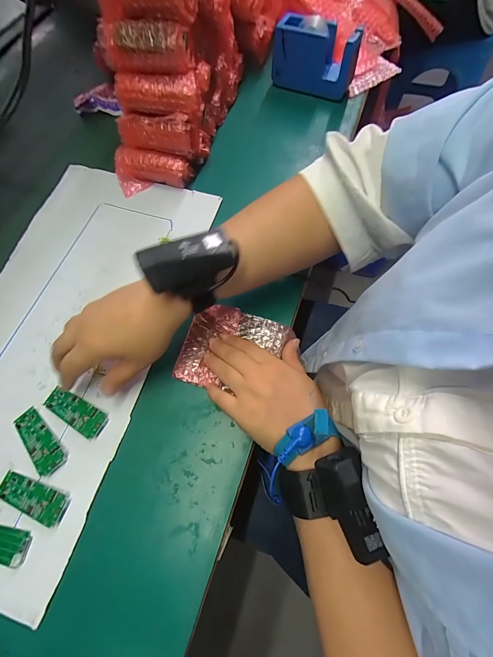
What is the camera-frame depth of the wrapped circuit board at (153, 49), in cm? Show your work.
Edges: (98, 43), (194, 43)
Actual span across the line of sight ≈ 11.5 cm
Span in pixels = 194 − 98 = 96 px
Focal length ≈ 290 px
Depth = focal length × actual span / span in pixels = 290 × 11.5 / 96 = 34.7 cm
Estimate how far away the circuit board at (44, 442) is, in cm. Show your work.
Edges: (21, 414), (57, 470)
Actual span across the line of sight ≈ 6.8 cm
Span in pixels = √((57 − 21)² + (470 − 414)²) = 67 px
Depth = focal length × actual span / span in pixels = 290 × 6.8 / 67 = 29.4 cm
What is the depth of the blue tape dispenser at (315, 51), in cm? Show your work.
Edges: (272, 45), (356, 66)
Actual span across the line of sight ≈ 14.0 cm
Span in pixels = √((356 − 272)² + (66 − 45)²) = 87 px
Depth = focal length × actual span / span in pixels = 290 × 14.0 / 87 = 46.7 cm
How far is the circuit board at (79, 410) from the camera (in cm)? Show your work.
Edges: (50, 393), (101, 430)
Actual span across the line of sight ≈ 6.7 cm
Span in pixels = √((101 − 50)² + (430 − 393)²) = 63 px
Depth = focal length × actual span / span in pixels = 290 × 6.7 / 63 = 30.8 cm
